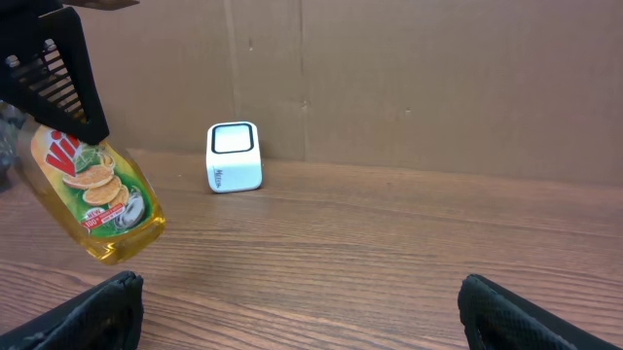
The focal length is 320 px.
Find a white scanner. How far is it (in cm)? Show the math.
Position in the image: (232, 151)
Opposite edges: (206, 159), (259, 155)
Span in pixels = √((259 - 206)² + (159 - 155)²) = 53 px
Physical span ≈ 8.6 cm
Depth = focal length × physical span / span in pixels = 320 × 8.6 / 53 = 51.9 cm
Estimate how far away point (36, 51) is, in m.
0.173
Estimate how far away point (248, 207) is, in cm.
49.6
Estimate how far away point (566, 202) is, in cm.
48.9
